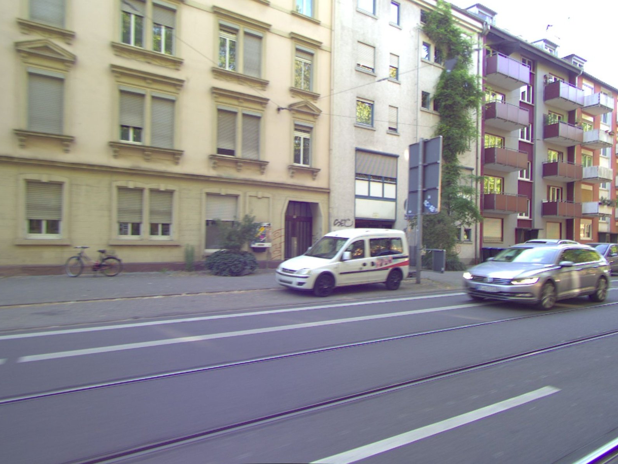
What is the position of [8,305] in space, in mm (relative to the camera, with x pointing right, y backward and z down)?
(-6045, -7329, 1416)

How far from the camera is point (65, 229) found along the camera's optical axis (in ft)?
40.7

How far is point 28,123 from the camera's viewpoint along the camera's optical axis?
1193 cm

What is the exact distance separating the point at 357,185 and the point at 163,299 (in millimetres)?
12888

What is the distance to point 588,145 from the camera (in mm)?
33033

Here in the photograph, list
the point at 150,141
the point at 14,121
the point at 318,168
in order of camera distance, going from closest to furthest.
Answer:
the point at 14,121 < the point at 150,141 < the point at 318,168

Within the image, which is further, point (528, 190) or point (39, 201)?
point (528, 190)

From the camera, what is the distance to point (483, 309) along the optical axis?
27.1 ft

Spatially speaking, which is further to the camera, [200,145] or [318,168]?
[318,168]

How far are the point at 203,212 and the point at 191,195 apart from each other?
2.80 ft

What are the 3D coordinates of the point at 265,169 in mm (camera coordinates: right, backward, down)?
(-1908, -16617, -2612)

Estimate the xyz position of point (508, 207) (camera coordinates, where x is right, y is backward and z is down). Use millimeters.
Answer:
(13101, -25809, -1547)

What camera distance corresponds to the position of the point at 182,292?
9.27 m

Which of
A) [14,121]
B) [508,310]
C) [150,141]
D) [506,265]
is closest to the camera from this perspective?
[508,310]

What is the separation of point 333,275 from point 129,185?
847 cm

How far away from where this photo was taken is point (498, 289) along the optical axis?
31.0 ft

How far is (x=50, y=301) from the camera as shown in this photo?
7779mm

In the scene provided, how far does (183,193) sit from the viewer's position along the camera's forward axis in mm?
14592

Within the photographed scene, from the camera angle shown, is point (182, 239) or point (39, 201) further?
point (182, 239)

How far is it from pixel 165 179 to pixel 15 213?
4867 millimetres

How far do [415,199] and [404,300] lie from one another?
514 cm

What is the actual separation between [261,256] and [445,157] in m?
13.1

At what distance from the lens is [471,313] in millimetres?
7849
